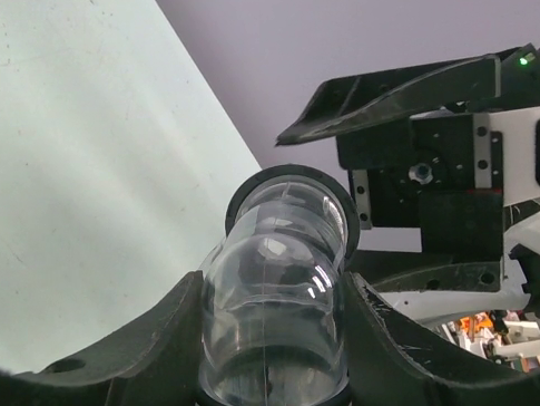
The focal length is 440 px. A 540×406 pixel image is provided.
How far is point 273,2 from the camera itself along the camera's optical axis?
785 mm

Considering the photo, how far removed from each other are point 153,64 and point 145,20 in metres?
0.093

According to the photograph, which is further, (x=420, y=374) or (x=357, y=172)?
(x=357, y=172)

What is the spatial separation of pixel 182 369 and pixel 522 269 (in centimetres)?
51.9

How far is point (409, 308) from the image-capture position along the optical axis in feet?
1.783

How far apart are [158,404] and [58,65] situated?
523 millimetres

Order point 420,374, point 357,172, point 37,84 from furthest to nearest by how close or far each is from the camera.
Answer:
1. point 37,84
2. point 357,172
3. point 420,374

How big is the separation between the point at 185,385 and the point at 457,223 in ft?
0.705

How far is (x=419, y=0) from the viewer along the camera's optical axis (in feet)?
2.337

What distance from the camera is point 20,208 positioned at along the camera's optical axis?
0.394 m

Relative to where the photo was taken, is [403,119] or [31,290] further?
[31,290]

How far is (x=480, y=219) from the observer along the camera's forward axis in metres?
0.258

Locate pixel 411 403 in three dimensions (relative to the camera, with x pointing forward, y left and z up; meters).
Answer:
(0.064, -0.021, -0.030)

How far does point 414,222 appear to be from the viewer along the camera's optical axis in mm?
287

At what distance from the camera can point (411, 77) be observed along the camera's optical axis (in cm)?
23.6

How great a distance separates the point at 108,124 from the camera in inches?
21.14

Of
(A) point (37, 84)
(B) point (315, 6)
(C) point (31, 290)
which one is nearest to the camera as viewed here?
(C) point (31, 290)

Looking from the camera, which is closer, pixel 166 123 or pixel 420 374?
pixel 420 374

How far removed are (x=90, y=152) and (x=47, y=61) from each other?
0.113 m

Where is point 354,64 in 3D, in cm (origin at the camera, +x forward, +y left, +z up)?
(78.0, -15.1, 24.4)

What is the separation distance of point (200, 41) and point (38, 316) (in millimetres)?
631

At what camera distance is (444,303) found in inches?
20.93

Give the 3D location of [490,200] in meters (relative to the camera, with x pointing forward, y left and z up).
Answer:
(0.254, -0.130, 0.002)
